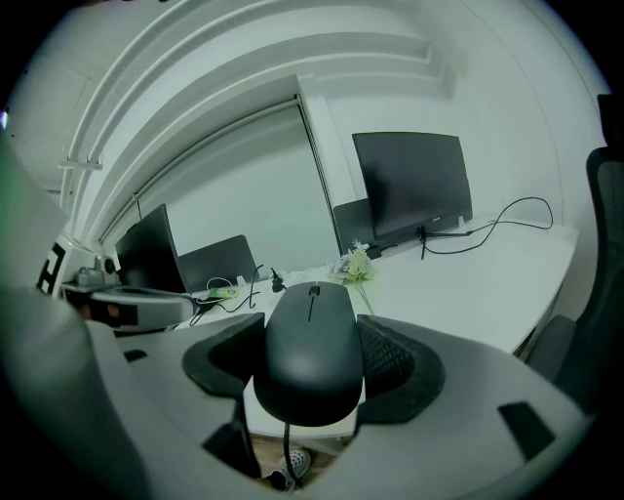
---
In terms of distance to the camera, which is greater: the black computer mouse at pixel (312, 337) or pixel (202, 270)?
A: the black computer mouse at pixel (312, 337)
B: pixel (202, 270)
B

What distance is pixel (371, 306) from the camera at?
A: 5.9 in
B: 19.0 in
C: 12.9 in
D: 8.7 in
C

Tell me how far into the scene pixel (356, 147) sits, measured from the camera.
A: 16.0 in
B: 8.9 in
A

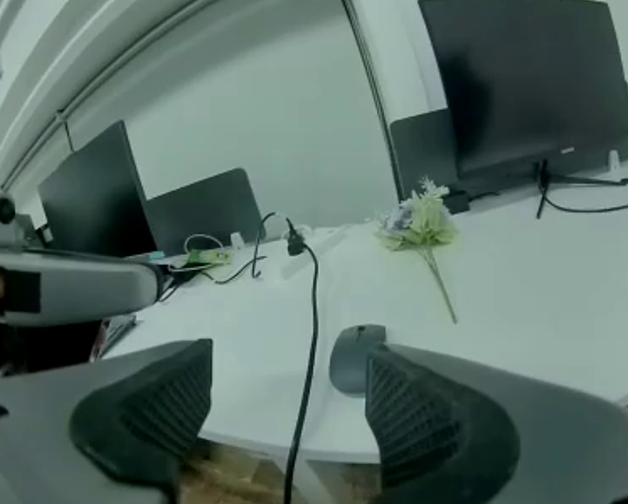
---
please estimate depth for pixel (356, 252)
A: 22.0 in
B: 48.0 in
A

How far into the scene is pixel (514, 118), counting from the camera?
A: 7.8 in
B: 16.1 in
B

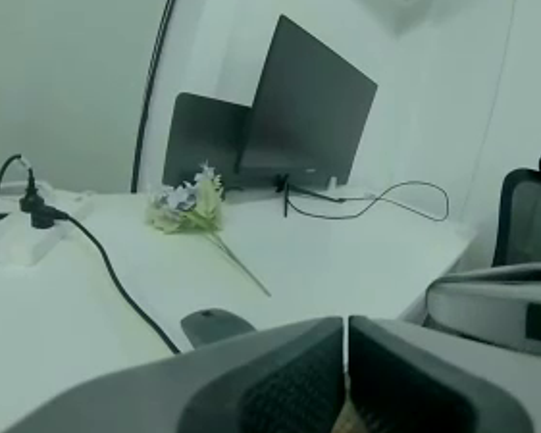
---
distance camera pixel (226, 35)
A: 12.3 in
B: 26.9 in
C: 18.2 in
B

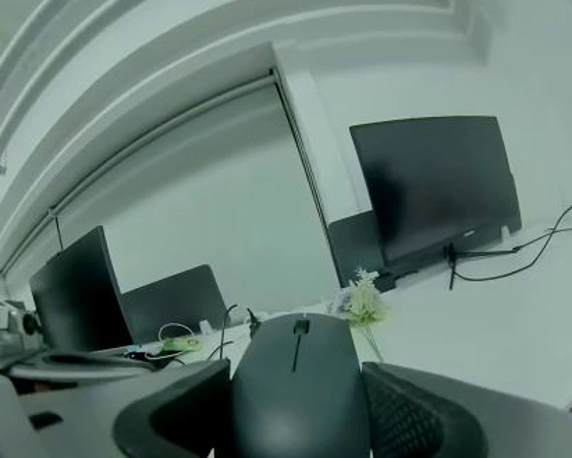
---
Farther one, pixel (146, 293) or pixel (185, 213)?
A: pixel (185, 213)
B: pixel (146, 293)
A

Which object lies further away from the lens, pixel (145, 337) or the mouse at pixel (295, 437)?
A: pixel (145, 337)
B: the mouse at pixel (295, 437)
A

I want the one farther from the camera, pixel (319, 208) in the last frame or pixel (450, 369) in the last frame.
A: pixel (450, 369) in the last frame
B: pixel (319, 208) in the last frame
B

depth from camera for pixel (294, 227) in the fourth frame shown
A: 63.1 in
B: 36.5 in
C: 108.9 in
B

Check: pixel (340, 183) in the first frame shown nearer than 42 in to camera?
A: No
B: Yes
B

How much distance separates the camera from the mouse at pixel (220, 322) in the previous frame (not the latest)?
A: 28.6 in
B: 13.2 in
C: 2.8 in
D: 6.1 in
B

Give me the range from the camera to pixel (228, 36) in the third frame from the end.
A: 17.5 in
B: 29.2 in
B

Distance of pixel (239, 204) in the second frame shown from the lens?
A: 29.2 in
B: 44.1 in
A

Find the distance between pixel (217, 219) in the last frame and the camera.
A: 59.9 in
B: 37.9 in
B

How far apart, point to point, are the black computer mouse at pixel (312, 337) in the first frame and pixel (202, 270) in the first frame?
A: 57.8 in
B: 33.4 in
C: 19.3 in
B

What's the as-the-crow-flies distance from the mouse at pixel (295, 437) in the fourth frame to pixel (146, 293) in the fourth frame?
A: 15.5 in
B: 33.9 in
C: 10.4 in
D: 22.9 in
B

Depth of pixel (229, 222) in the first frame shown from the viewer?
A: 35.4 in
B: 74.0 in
A

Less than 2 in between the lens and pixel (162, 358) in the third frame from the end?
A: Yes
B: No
B

